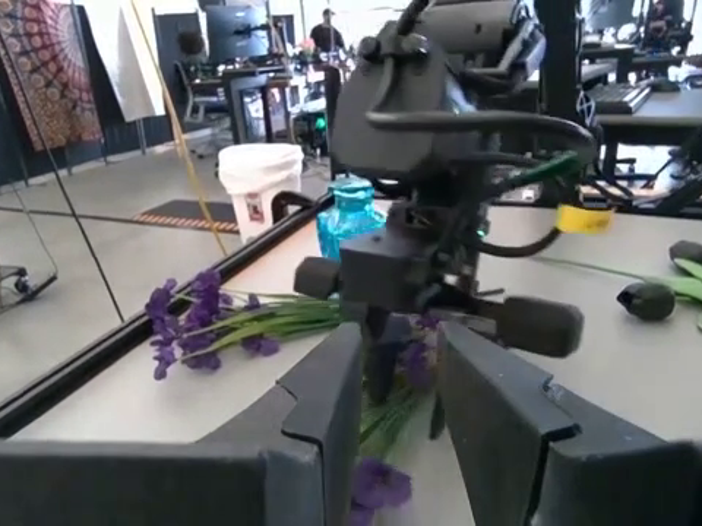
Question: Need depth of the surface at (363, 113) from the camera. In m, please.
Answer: Roughly 0.239 m.

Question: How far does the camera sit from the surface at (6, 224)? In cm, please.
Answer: 362.2 cm, roughly.

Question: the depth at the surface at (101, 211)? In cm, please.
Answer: 380.1 cm or so.

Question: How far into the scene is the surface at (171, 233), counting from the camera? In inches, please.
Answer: Close to 128.1 in.

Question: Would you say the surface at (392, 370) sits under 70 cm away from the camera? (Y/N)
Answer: Y

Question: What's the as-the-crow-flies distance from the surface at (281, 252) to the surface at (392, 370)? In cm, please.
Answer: It comes to 35.0 cm.

